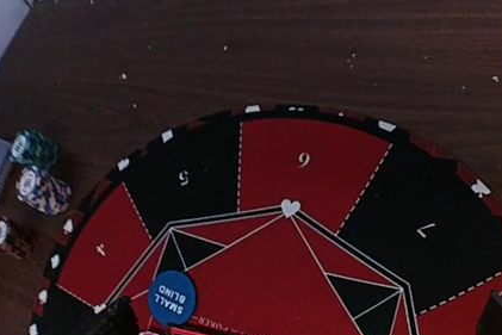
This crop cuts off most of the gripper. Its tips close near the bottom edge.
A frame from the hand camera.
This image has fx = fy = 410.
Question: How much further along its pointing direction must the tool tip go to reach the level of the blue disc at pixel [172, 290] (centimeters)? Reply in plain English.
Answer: That'd be 15.8 cm.

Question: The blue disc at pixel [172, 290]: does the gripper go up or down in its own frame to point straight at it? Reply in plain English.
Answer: It's down.

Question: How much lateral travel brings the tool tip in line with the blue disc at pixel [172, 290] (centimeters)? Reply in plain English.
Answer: From here, 11.6 cm left.

